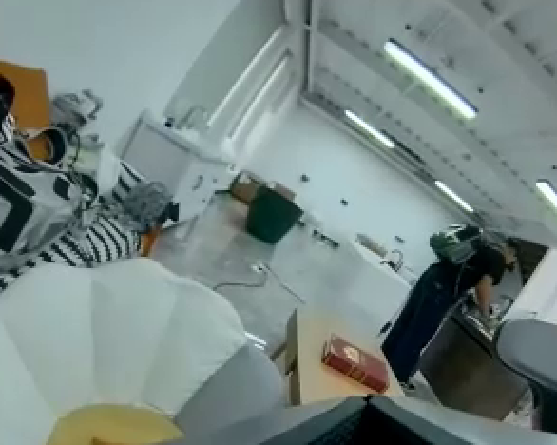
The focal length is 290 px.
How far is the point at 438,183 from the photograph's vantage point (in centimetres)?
464.4

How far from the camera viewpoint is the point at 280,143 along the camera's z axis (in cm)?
515.2

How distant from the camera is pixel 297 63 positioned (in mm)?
4686

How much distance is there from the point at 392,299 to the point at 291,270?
1.34 metres

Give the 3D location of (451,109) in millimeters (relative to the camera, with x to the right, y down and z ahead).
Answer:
(2250, -1626, 3332)

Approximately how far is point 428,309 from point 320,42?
4035 mm

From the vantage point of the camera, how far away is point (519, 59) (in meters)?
1.59

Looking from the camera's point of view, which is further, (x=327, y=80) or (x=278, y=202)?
(x=327, y=80)

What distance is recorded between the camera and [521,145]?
8.882 feet

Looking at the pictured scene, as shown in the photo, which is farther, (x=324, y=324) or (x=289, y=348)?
(x=324, y=324)

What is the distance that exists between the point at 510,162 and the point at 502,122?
0.98 m

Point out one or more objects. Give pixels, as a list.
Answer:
- seat (86, 343)

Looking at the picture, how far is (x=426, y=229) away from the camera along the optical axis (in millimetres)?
4761

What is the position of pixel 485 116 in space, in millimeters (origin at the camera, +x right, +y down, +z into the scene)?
(2462, -1405, 2867)

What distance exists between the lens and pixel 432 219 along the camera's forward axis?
4.67 meters

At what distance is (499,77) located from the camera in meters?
2.12

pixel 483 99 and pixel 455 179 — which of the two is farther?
pixel 455 179

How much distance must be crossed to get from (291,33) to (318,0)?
2.958 feet
